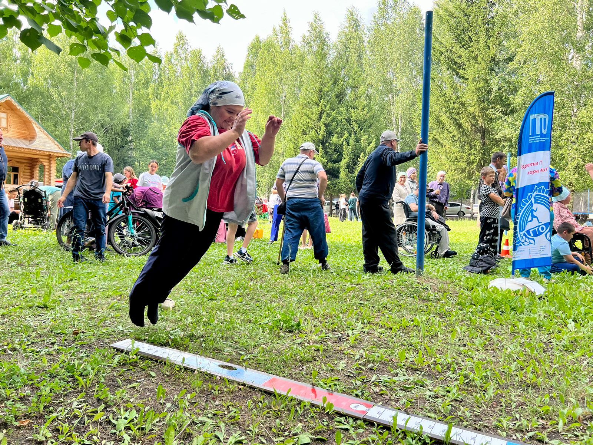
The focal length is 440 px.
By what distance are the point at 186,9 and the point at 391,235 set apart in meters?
4.70

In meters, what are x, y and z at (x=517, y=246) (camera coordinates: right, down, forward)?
(2.76, 0.30, 5.52)

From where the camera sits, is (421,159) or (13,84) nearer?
(421,159)

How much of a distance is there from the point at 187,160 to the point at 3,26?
1.41 metres

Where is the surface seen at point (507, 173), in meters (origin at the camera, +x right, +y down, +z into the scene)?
(3.93, -0.91, 8.23)

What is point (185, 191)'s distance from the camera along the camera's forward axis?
3.12 m

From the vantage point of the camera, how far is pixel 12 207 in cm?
1480

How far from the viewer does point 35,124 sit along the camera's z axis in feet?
89.7

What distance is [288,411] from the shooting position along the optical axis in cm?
252

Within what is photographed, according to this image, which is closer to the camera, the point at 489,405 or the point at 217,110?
the point at 489,405

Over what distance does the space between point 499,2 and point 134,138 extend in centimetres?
3167

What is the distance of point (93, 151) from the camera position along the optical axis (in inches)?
283

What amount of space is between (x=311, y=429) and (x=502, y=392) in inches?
50.5

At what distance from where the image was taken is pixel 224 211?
11.2ft

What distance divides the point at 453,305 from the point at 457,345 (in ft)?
4.28

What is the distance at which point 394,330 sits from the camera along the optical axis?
3.95 metres

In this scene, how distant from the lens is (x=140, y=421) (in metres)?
2.33

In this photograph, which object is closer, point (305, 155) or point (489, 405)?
point (489, 405)

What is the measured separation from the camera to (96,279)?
5914 millimetres

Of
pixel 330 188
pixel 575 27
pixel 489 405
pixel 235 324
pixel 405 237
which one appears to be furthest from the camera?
pixel 330 188

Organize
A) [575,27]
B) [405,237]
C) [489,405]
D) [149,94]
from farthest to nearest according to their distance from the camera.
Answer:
1. [149,94]
2. [575,27]
3. [405,237]
4. [489,405]

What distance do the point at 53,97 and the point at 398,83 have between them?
28687 millimetres

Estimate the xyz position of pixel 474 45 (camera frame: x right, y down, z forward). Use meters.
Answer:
(11.38, -11.29, 28.30)
